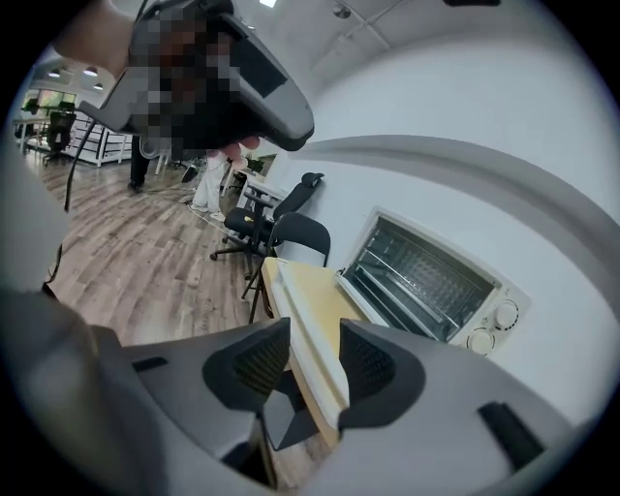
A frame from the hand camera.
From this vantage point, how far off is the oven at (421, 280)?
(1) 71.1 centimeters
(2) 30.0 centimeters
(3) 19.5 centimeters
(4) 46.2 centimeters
(4)
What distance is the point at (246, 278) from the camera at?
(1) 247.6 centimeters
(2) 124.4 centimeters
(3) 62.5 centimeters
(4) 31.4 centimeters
(2)
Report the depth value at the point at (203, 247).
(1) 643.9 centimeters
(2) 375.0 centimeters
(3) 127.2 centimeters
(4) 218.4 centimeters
(3)
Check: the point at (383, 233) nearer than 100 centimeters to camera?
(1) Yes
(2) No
(1)
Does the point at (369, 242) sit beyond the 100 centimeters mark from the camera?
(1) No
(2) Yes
(1)
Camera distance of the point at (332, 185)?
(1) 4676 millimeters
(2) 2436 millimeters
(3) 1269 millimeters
(3)
